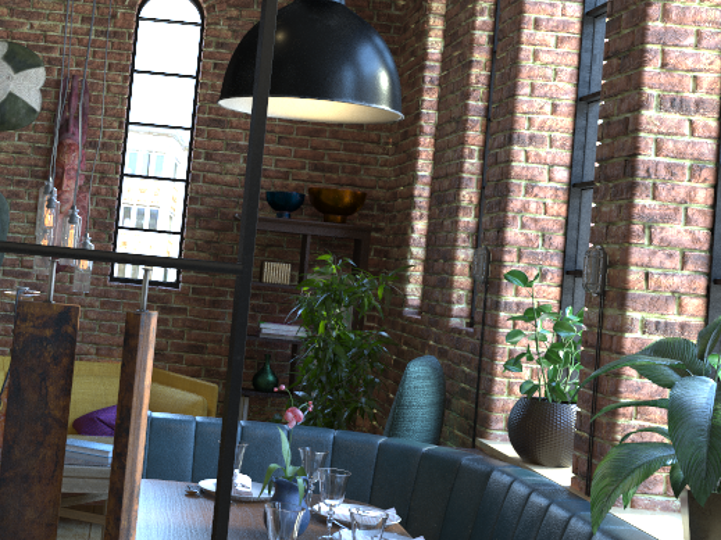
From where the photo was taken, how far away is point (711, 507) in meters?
3.09

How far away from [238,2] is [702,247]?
3970 mm

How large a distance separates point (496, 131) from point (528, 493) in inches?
68.5

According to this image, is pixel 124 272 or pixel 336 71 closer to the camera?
pixel 336 71

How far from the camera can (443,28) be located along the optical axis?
6591 mm

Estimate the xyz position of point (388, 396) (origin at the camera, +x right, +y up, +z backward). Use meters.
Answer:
(0.14, -0.67, -6.72)

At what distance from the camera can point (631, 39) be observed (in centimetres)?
383

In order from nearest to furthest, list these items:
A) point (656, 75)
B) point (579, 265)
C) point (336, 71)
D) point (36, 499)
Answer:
point (36, 499)
point (336, 71)
point (656, 75)
point (579, 265)

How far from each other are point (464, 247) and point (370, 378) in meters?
0.86

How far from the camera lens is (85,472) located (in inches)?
201

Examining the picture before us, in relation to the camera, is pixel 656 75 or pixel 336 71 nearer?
pixel 336 71

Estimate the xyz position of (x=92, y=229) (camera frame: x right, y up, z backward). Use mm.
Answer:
(-1537, 226, -6933)

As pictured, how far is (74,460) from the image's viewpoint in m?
5.16

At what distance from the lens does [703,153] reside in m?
3.79

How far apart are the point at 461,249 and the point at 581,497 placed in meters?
1.99

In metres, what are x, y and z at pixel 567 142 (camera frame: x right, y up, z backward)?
(0.81, 0.51, -4.98)

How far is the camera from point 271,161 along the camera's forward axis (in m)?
7.11

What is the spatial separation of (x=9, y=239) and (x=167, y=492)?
3315 millimetres

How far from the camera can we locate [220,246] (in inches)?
278

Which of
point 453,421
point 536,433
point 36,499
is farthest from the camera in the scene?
point 453,421

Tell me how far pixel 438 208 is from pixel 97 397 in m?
2.17

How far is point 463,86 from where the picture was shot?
18.8 feet

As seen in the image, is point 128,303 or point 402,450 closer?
point 402,450
